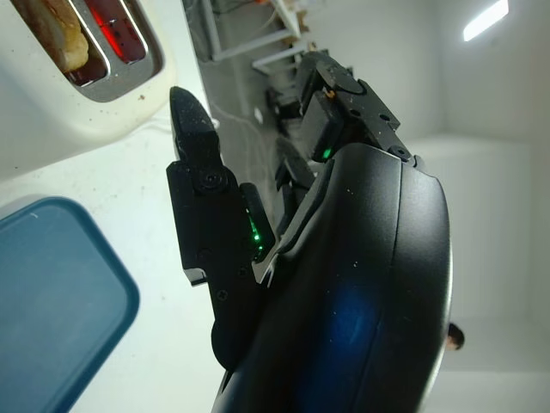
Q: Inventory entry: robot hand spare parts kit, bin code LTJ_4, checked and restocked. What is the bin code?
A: LTJ_4
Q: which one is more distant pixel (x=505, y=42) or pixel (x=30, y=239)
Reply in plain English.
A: Of the pair pixel (x=505, y=42) and pixel (x=30, y=239), the one farther out is pixel (x=505, y=42).
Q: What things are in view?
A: A black robotic hand, a toaster with bread in it, a blue tray-like object and a white tabletop are in view.
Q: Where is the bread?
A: In a toaster slot
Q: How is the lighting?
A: The room is lit by a bright ceiling light, while the black robotic hand looks dark.
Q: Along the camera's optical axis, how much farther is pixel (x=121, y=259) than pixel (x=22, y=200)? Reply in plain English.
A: Along the optical axis, pixel (x=121, y=259) is offset behind pixel (x=22, y=200) by 8.5 centimetres.
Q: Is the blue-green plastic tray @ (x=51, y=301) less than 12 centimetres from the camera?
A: no
